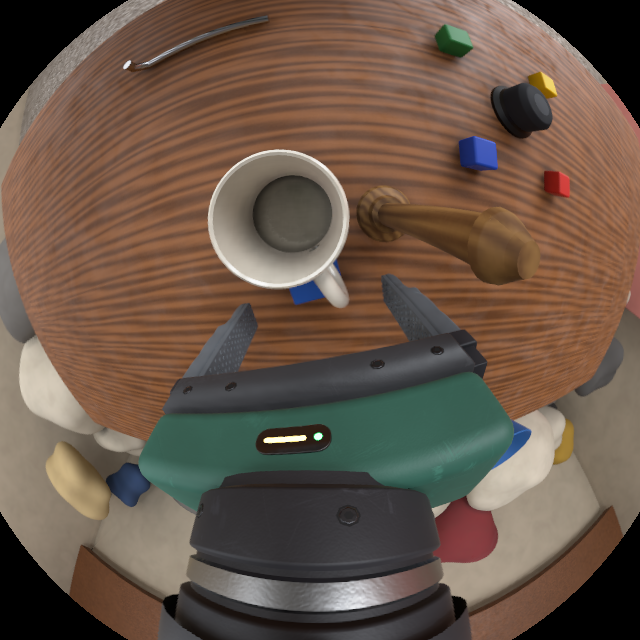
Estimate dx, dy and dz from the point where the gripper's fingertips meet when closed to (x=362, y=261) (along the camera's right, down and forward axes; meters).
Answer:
(0.045, -0.042, 0.029)

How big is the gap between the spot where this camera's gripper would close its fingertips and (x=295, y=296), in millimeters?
34

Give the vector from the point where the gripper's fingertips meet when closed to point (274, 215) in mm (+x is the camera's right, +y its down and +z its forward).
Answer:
(-35, -71, -17)

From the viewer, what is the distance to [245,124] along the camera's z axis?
0.474 feet

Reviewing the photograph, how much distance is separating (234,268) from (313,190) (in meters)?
0.10

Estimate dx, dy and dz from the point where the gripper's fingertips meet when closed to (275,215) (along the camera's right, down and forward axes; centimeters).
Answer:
(-3.4, -7.0, -1.7)

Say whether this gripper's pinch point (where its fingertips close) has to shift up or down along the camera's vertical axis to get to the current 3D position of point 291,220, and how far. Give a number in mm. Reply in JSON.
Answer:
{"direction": "up", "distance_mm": 66}

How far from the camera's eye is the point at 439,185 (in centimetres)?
17.2

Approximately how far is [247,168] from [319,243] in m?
0.09

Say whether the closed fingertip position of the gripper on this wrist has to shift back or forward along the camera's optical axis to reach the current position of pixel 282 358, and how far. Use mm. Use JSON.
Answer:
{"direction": "forward", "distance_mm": 89}

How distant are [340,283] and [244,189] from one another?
0.10m

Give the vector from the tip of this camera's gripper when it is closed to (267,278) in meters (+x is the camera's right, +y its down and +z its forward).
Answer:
(-0.028, -0.009, -0.057)

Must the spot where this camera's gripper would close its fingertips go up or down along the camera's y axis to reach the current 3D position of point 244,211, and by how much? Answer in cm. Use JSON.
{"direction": "up", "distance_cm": 6.6}

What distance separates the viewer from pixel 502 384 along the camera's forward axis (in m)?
0.31

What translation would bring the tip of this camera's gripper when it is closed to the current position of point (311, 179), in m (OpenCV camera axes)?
(-0.004, -0.095, -0.032)

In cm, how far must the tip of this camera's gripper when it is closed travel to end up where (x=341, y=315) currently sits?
6.5

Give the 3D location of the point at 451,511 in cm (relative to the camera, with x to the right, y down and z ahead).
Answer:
(106.8, 155.6, 112.6)

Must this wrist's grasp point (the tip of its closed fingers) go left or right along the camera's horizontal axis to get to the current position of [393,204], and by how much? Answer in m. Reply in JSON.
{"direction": "right", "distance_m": 0.059}

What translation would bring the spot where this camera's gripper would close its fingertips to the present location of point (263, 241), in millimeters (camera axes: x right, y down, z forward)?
(-45, -51, -7)

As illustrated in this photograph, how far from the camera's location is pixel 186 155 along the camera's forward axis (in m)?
0.15
